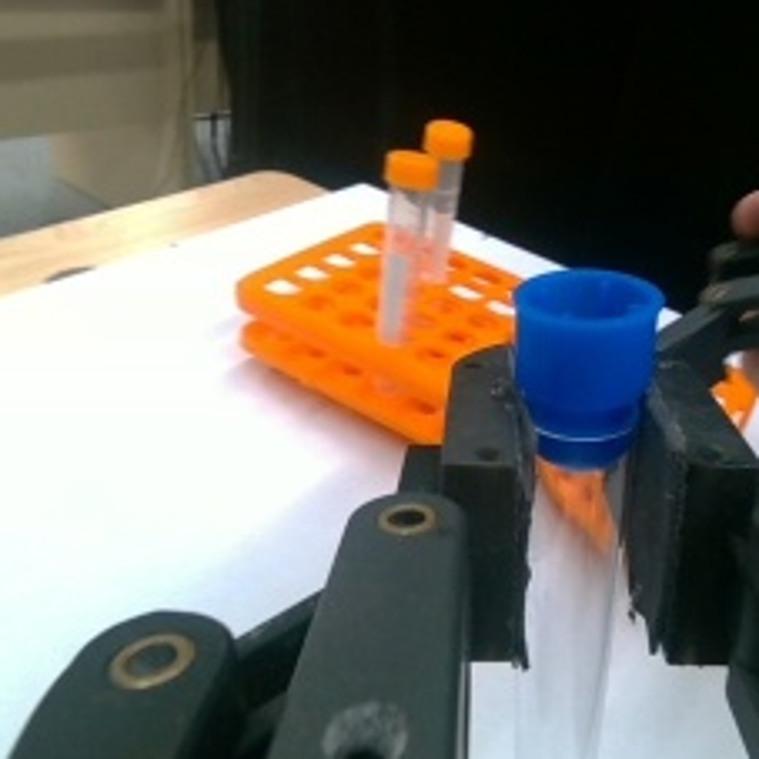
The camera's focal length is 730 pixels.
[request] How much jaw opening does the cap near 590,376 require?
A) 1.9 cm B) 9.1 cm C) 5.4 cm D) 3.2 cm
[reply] A)
